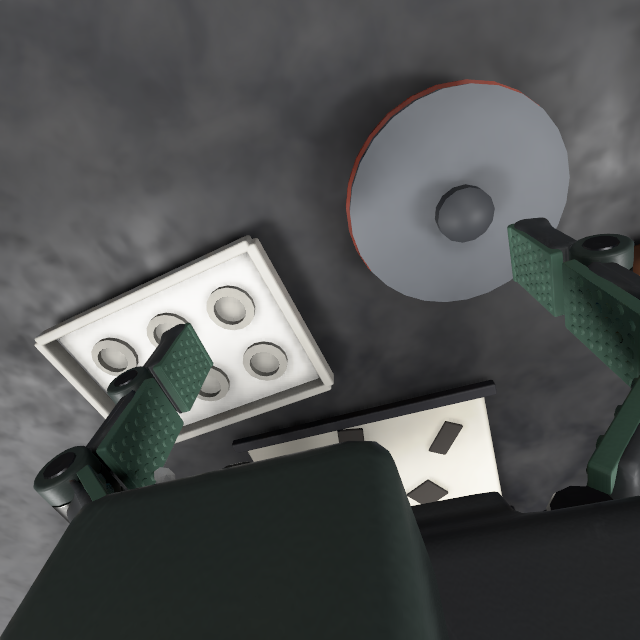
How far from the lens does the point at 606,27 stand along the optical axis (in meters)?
0.21

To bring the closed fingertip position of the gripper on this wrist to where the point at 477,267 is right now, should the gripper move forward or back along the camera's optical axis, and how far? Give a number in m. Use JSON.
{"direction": "forward", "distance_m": 0.073}

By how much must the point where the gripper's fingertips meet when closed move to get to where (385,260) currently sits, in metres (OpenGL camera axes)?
(0.030, 0.029, -0.073)

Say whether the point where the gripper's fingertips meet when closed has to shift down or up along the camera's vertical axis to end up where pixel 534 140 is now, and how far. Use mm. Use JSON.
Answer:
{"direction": "up", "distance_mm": 87}

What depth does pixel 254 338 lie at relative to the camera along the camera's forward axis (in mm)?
310

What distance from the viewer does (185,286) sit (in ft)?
0.95

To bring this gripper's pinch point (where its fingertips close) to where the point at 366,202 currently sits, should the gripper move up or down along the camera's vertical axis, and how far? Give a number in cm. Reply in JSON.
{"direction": "up", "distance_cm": 6.0}

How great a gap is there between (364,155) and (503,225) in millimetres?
91

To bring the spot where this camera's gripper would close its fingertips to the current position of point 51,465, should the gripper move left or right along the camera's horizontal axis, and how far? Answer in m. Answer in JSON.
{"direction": "left", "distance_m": 0.088}

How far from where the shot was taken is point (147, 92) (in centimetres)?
23.6

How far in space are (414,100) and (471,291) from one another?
11.8 cm

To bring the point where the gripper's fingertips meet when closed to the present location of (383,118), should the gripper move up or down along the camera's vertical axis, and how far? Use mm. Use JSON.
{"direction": "up", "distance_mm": 104}

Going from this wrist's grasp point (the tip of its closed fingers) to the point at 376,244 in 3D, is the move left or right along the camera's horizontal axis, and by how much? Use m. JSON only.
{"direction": "right", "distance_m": 0.023}

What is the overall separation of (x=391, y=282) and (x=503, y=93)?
0.12 m

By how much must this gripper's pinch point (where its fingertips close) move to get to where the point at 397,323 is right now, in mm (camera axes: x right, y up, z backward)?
(50, -11, -137)

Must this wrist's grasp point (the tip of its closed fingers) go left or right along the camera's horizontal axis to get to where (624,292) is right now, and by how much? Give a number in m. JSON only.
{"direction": "right", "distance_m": 0.064}

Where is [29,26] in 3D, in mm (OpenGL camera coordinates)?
(-162, 164, -221)

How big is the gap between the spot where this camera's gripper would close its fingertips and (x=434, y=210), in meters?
0.09

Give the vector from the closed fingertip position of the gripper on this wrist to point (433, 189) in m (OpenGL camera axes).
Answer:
(0.053, 0.065, -0.049)

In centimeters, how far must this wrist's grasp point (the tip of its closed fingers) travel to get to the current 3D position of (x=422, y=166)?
9.9
